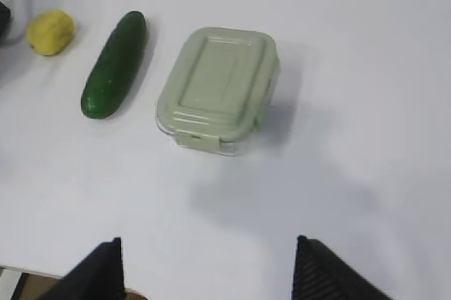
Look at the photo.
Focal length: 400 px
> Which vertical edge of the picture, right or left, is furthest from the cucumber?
right
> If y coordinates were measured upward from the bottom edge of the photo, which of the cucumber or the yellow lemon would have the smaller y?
the cucumber
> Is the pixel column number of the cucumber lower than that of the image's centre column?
yes
